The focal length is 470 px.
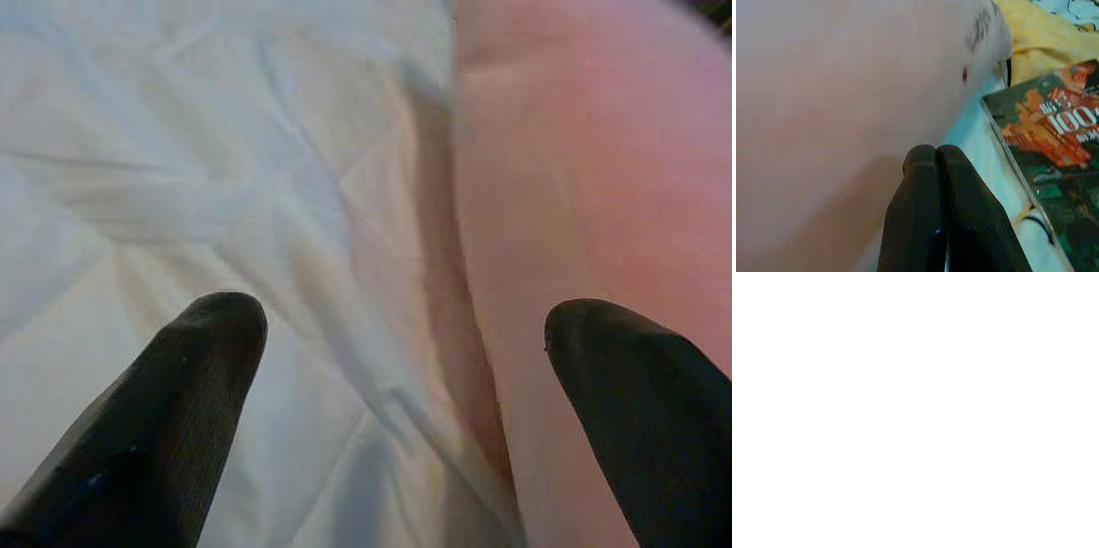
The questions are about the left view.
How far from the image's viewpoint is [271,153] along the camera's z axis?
0.816 ft

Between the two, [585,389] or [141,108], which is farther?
[141,108]

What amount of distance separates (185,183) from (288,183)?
5.1 centimetres

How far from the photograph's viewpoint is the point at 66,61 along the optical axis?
22.0 cm

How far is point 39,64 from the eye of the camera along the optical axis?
0.212 meters

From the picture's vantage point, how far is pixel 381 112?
1.078ft

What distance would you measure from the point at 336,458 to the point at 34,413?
0.113 meters

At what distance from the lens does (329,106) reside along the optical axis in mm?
299

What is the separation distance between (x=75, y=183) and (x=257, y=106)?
0.368 ft

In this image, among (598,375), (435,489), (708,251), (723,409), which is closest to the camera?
(723,409)

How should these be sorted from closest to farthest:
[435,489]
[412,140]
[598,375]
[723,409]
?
[723,409] → [598,375] → [435,489] → [412,140]

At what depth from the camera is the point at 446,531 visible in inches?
8.12

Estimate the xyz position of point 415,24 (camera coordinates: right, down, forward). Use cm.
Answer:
(4.5, -24.7, 45.2)

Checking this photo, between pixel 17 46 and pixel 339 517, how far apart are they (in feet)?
0.847

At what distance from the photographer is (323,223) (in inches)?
9.40

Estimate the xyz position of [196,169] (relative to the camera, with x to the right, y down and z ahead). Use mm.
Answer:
(-84, -50, 220)

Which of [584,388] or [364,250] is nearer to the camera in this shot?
[584,388]

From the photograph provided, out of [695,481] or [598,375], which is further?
[598,375]

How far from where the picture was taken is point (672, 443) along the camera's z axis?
0.065 metres

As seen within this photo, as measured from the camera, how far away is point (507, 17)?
10.60 inches

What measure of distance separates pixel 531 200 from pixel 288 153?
132 mm

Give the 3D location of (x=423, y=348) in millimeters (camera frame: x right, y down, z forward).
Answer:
(28, 39, 238)

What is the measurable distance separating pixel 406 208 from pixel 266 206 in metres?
0.099
